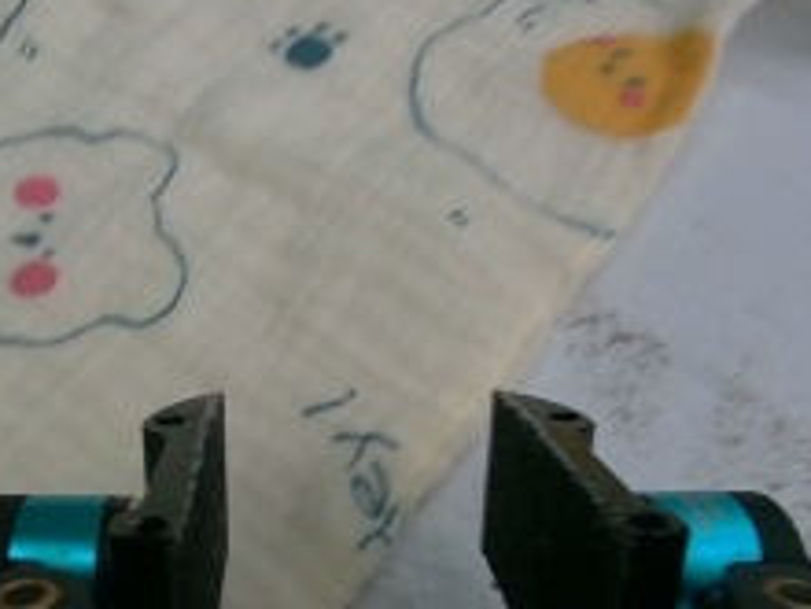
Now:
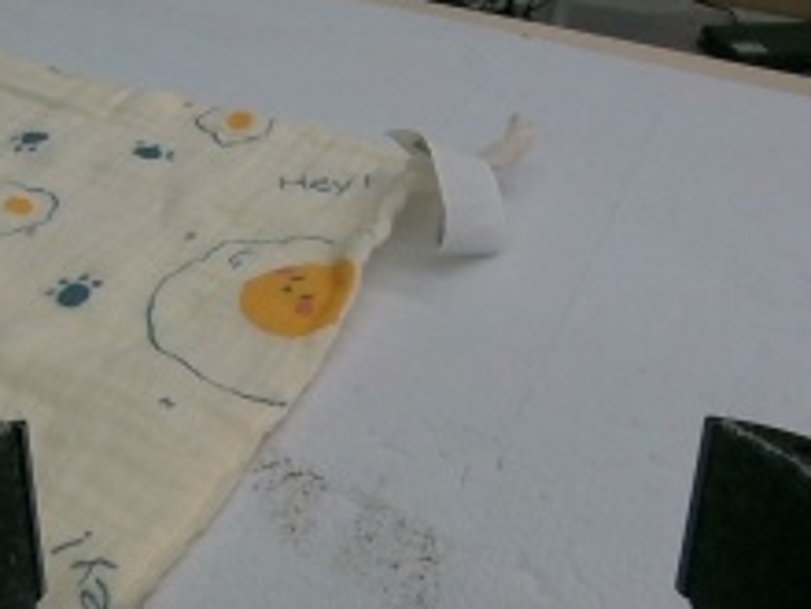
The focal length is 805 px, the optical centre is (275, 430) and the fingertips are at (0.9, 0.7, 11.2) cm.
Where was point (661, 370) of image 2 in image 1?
out of view
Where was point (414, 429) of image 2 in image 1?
[792, 290]
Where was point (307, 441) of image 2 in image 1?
[638, 290]
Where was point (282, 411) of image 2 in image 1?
[608, 244]
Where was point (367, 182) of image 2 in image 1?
out of view
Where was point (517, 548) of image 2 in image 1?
out of view
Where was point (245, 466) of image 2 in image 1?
[557, 319]
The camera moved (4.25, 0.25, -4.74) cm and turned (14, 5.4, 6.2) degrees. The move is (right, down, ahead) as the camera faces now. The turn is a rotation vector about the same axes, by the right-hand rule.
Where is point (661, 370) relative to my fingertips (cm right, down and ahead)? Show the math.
Match in image 1: out of view, so can't triangulate
Depth by eye ≈ 21.6 cm
Right of the camera = (x - centre x) · depth / focal length = (661 - 275) · 21.6 / 805 = 10.4 cm
Down from the camera = (y - centre y) · depth / focal length = (370 - 430) · 21.6 / 805 = -1.6 cm
From the fingertips = (right, down, depth) - fingertips = (10.4, -1.6, 21.6) - (0.9, 0.7, 11.2) = (9.5, -2.3, 10.4) cm
Between the fingers? no
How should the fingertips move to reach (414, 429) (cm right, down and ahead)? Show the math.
Match in image 1: (792, 290)
Lens distortion: small
Corrected for the turn = (792, 290) rotated by (-14, -5.4, -6.2) degrees = (676, 443)
Disparity in x = 676 - 414 = 262 px
Pixels from centre = 676 - 275 = 401 px
Depth = (focal length · move right - pixels from centre · move ahead) / disparity = (805 · 4.25 - 401 · (-4.74)) / 262 = (3421.25 - (-1900.74)) / 262 = 5321.99 / 262 = 20.3 cm
Right of the camera = (x - centre x) · depth / focal length = (414 - 275) · 20.3 / 805 = 3.5 cm
Down from the camera = (y - centre y) · depth / focal length = (429 - 430) · 20.3 / 805 = 0.0 cm
From the fingertips = (right, down, depth) - fingertips = (3.5, 0.0, 20.3) - (0.9, 0.7, 11.2) = (2.6, -0.7, 9.1) cm
Between the fingers? no
